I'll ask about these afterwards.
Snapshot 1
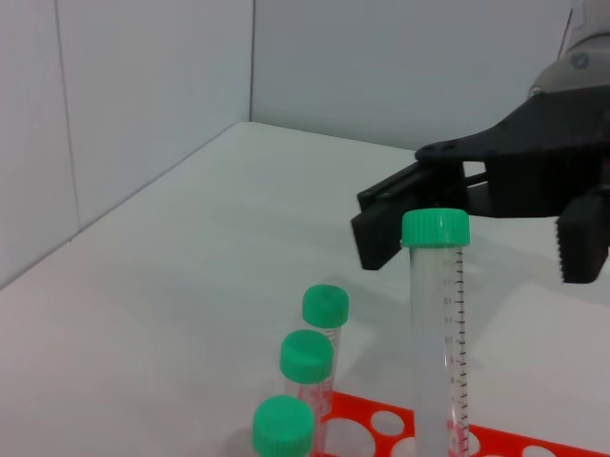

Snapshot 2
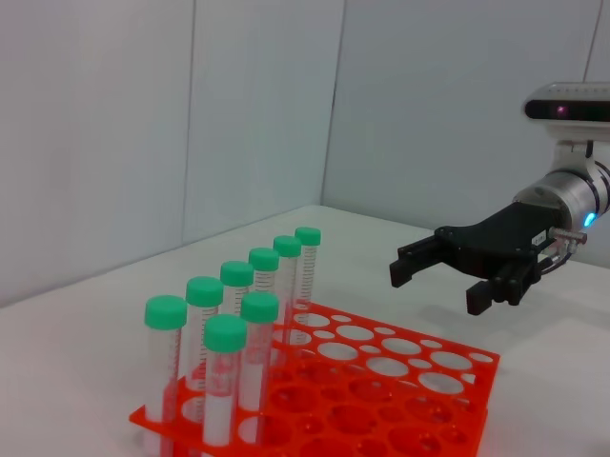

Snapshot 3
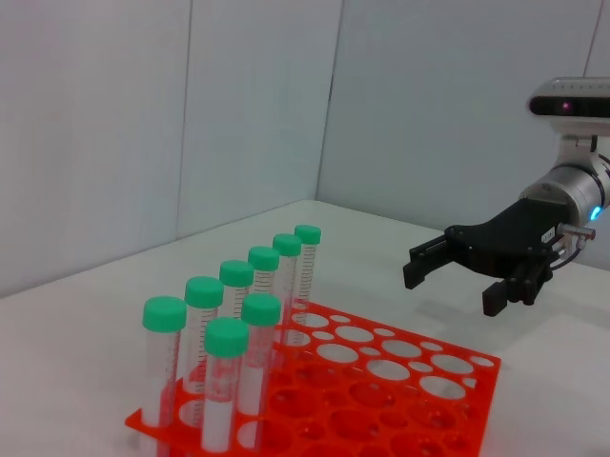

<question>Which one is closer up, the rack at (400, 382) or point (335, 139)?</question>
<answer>The rack at (400, 382).</answer>
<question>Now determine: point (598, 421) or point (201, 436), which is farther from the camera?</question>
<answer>Point (598, 421).</answer>
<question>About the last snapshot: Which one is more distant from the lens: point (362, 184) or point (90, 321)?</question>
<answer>Point (362, 184).</answer>
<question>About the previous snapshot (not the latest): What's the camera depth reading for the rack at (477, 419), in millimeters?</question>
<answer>About 342 mm.</answer>
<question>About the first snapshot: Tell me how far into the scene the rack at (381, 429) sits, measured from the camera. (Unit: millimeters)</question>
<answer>About 284 mm.</answer>
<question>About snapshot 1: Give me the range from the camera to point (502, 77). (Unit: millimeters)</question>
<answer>About 720 mm.</answer>
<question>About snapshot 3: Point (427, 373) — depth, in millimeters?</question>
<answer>About 389 mm.</answer>
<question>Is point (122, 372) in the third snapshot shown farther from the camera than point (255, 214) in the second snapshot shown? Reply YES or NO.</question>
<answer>NO.</answer>
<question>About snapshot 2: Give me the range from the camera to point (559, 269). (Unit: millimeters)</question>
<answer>About 836 mm.</answer>
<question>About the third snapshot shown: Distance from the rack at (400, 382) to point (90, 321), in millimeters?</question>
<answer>About 283 mm.</answer>
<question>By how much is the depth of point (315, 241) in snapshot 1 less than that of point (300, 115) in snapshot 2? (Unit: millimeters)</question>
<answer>392 mm.</answer>
